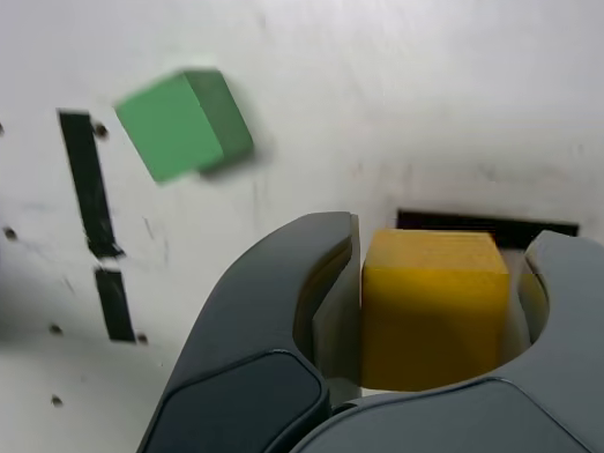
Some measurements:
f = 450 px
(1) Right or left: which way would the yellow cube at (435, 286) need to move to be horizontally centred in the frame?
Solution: left
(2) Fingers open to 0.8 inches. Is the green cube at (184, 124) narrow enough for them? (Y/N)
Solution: N
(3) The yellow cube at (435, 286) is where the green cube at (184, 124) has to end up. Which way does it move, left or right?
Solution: right
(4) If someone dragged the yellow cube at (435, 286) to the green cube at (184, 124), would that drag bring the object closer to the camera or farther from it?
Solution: farther
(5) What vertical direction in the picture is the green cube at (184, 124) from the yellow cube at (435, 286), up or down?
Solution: up
